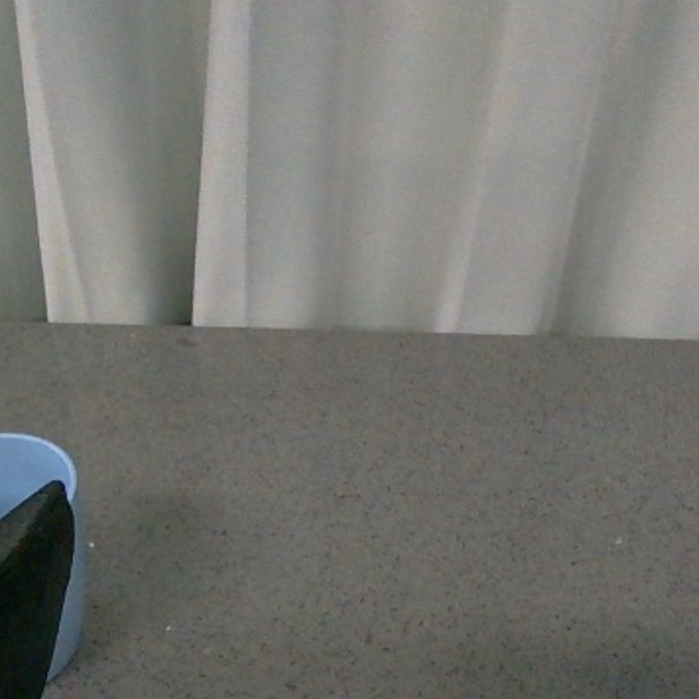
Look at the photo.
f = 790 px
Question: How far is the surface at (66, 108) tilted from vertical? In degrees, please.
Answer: 8 deg.

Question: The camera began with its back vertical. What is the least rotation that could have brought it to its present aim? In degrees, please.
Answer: 31 deg.

